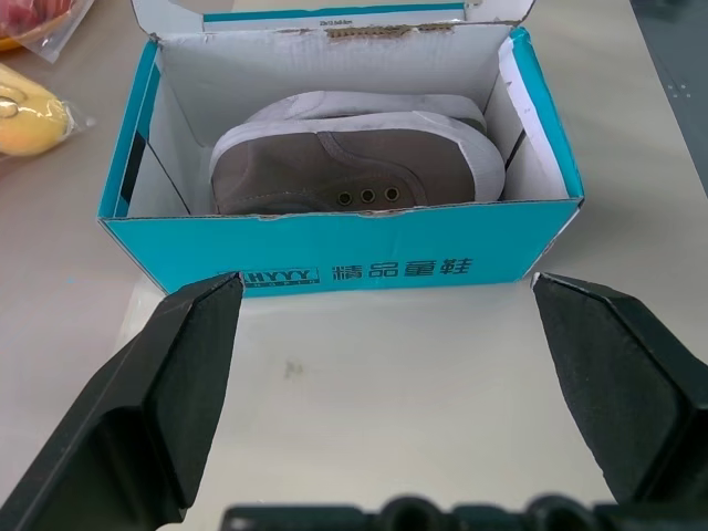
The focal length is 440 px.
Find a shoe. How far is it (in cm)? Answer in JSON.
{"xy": [387, 160], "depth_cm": 20.7}
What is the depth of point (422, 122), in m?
0.20
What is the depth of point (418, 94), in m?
0.24
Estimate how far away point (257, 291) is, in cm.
22.5
